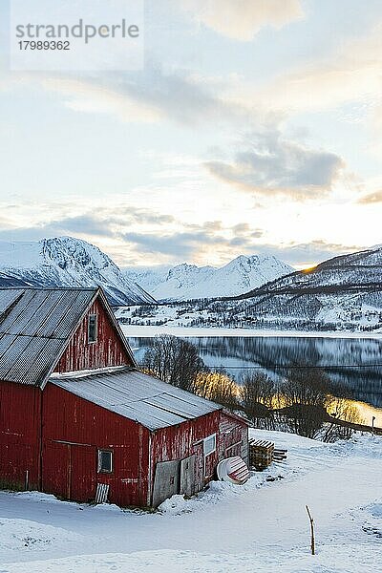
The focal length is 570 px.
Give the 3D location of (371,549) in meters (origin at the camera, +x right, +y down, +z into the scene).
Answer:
(4.41, 6.45, 14.08)

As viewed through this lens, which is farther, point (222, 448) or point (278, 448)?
point (278, 448)

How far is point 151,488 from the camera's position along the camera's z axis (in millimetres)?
19109

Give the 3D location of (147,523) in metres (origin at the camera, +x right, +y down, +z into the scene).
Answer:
(-1.32, 7.23, 17.52)

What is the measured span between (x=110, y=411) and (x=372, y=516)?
29.8 feet

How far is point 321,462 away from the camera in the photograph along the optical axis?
2734cm

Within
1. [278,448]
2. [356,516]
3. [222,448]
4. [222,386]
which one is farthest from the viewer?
[222,386]

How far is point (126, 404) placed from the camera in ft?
68.5

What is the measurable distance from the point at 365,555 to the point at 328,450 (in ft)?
55.0

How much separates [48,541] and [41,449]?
6163mm

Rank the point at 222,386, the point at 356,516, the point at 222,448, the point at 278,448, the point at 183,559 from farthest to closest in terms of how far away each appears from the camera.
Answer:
the point at 222,386 > the point at 278,448 > the point at 222,448 > the point at 356,516 > the point at 183,559

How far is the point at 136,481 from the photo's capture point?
19.1m

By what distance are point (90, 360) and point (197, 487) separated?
261 inches

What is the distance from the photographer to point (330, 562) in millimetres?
12211

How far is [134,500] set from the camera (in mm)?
19094

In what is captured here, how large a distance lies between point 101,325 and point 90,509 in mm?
8161

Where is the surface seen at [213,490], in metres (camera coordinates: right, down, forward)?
(0.85, 7.76, 21.86)

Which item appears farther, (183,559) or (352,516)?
(352,516)

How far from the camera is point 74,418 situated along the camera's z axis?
65.9 feet

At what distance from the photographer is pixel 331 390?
68.3 metres

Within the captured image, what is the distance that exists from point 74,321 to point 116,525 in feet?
27.7

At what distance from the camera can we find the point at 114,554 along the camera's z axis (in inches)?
532

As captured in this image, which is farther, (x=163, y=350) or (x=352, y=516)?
(x=163, y=350)
